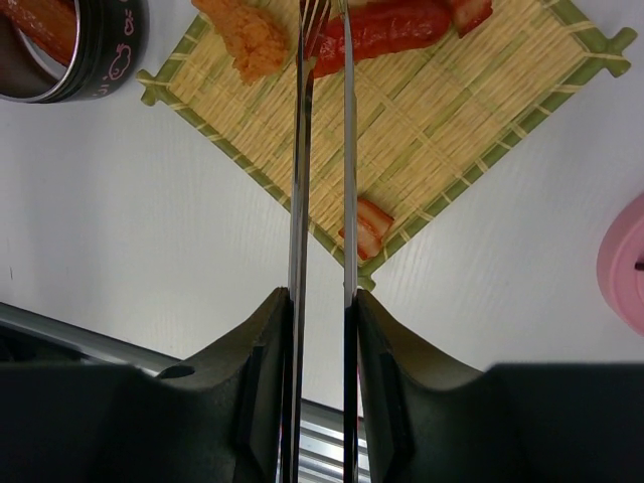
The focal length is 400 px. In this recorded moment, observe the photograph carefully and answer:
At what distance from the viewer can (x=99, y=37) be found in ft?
0.790

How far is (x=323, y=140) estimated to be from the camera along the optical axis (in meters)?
0.282

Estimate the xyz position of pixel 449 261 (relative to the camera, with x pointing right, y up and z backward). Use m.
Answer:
(0.094, -0.012, -0.299)

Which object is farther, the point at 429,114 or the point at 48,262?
the point at 48,262

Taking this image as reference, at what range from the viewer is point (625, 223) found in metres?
0.255

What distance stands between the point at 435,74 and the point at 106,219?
0.985 feet

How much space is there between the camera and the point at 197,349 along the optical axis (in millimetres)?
389

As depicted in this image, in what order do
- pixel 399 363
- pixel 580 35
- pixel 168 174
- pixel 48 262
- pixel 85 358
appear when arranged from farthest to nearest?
pixel 85 358 → pixel 48 262 → pixel 168 174 → pixel 580 35 → pixel 399 363

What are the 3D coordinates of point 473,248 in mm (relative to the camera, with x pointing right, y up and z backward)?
(109, -2, -291)

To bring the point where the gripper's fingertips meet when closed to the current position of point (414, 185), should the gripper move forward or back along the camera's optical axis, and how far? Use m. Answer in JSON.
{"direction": "forward", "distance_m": 0.128}

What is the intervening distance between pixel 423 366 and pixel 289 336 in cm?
6.2

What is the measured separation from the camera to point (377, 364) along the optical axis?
83mm

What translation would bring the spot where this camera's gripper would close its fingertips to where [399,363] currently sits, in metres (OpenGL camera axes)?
(0.016, -0.004, 0.072)

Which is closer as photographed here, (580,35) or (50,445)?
(50,445)

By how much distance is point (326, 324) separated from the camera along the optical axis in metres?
0.345

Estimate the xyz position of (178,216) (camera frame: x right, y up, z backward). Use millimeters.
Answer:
(-126, 25, -336)

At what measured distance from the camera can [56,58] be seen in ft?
0.919

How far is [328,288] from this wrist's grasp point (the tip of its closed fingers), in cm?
18.2

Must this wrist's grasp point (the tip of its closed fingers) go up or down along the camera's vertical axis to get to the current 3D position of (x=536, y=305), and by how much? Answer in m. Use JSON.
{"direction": "down", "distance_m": 0.026}

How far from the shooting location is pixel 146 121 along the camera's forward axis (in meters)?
0.309

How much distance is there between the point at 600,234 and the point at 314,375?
25.9 cm

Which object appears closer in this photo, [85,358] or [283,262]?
[283,262]

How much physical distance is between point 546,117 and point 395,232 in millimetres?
119

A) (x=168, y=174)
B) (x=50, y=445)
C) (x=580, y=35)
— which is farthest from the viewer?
(x=168, y=174)

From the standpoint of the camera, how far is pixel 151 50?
0.288 meters

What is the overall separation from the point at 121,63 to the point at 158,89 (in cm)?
3.0

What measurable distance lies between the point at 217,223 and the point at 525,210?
0.237m
